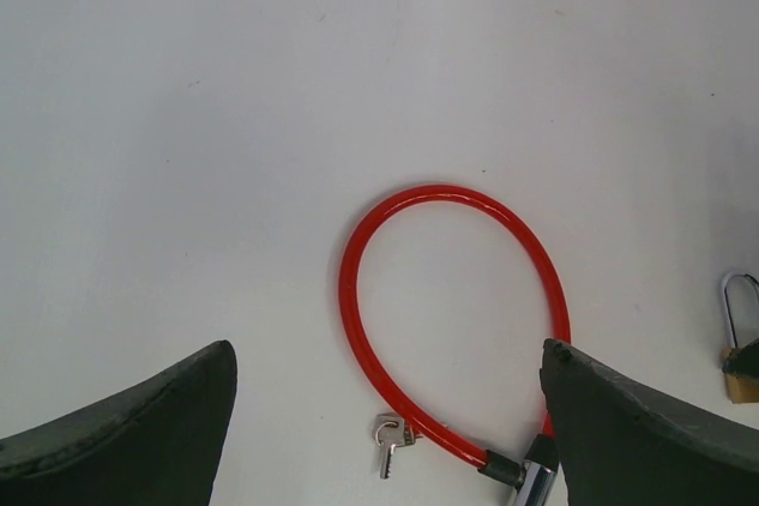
The lateral offset of the key from the gripper fingertips is 1 mm to the right.
Along the camera's viewing axis, the key is 344 mm out.
